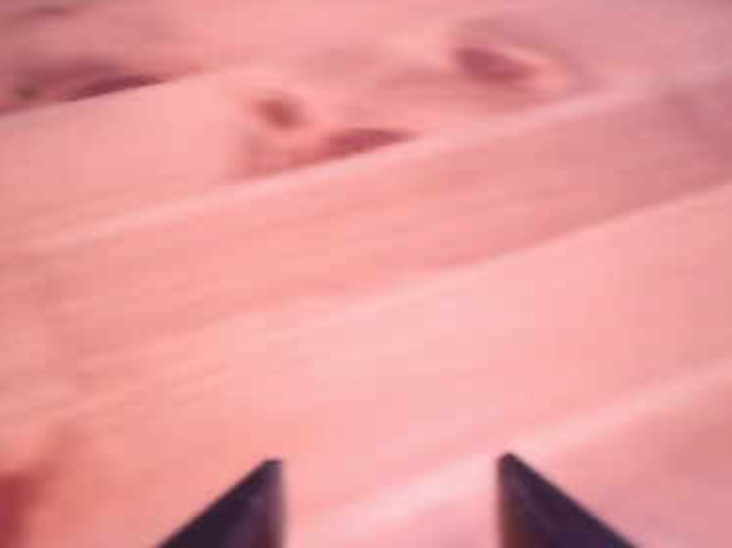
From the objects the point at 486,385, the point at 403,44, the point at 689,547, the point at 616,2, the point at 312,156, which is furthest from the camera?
the point at 616,2

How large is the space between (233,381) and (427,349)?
0.043 metres

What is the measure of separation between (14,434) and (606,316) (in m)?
0.132

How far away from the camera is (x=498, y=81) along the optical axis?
0.873 feet

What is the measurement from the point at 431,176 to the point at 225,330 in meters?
0.073

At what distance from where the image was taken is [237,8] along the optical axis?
10.94 inches

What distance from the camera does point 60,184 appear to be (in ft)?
0.726

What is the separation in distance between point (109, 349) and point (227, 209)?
0.049 m

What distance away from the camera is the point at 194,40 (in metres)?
0.265

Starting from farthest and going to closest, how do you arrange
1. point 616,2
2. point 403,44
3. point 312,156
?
point 616,2
point 403,44
point 312,156

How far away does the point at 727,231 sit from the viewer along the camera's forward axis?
0.233 metres

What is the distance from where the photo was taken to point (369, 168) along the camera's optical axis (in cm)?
23.6

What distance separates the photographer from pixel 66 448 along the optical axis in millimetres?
175

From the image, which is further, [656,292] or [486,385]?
[656,292]

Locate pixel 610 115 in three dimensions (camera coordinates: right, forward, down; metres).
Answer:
(0.070, 0.260, -0.046)

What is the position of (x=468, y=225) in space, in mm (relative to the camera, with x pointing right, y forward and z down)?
(26, 226, -12)

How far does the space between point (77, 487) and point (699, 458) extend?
12.5 centimetres

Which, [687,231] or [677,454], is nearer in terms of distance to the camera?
[677,454]

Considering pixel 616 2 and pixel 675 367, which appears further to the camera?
pixel 616 2

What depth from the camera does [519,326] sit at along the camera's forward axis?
0.206m

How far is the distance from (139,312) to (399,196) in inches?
2.88

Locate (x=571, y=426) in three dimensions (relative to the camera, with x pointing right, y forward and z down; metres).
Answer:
(0.043, 0.189, 0.032)

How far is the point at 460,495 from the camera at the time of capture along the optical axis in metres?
0.176
